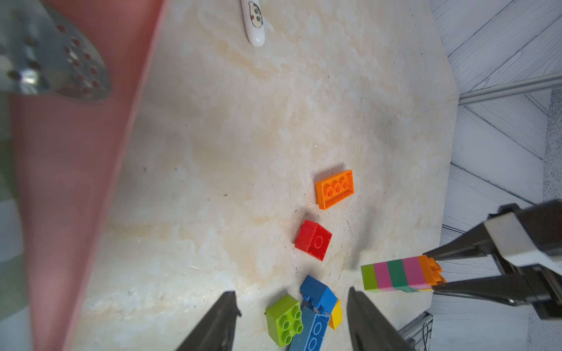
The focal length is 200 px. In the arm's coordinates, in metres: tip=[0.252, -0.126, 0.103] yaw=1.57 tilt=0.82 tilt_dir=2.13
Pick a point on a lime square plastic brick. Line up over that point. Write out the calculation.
Lime square plastic brick: pixel (284, 313)
Going straight down, the gripper lands at: (214, 245)
Offset right in the picture ≈ 0.061 m
Offset up in the picture ≈ -0.075 m
Picture right, in the arm's axes = (cos(yaw), sin(yaw)) = (cos(1.57), sin(1.57)) = (0.001, 1.000)
Picture up, in the arm's axes = (-sin(yaw), cos(yaw)) = (-1.000, 0.001)
Move = offset right × picture right + offset up × picture up = 0.061 × (0.001, 1.000) + (-0.075) × (-1.000, 0.001) = (0.075, 0.061) m
Goal = tip + move = (0.252, -0.126) + (0.075, 0.061) = (0.327, -0.065) m
Distance to move = √(0.075² + 0.061²) = 0.097 m
Lined up already (within 0.02 m)? 0.097 ≥ 0.02, so no
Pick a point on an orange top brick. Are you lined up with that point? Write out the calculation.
Orange top brick: pixel (334, 188)
Going straight down, the gripper lands at: (214, 245)
Offset right in the picture ≈ 0.144 m
Offset up in the picture ≈ 0.037 m
Picture right, in the arm's axes = (cos(yaw), sin(yaw)) = (cos(1.57), sin(1.57)) = (0.001, 1.000)
Picture up, in the arm's axes = (-sin(yaw), cos(yaw)) = (-1.000, 0.001)
Move = offset right × picture right + offset up × picture up = 0.144 × (0.001, 1.000) + 0.037 × (-1.000, 0.001) = (-0.037, 0.144) m
Goal = tip + move = (0.252, -0.126) + (-0.037, 0.144) = (0.215, 0.018) m
Distance to move = √((-0.037)² + 0.144²) = 0.149 m
Lined up (within 0.02 m)? 0.149 ≥ 0.02, so no
